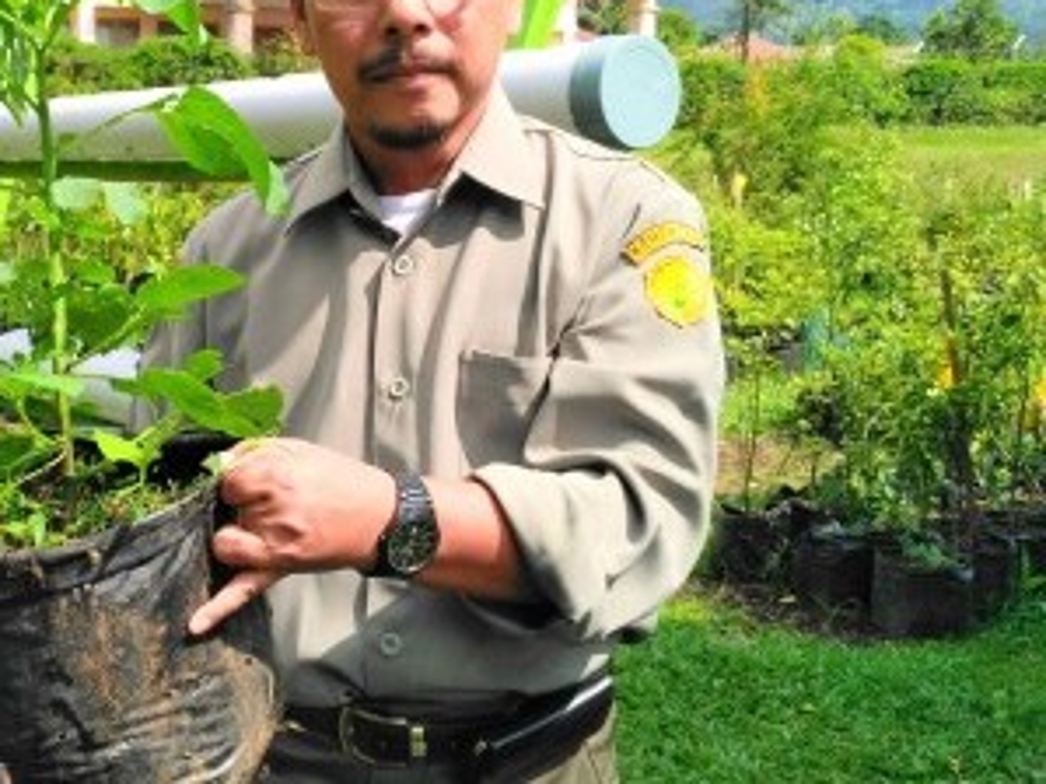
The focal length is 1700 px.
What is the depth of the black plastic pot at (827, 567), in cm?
553.1
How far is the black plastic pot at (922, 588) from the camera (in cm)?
528.9
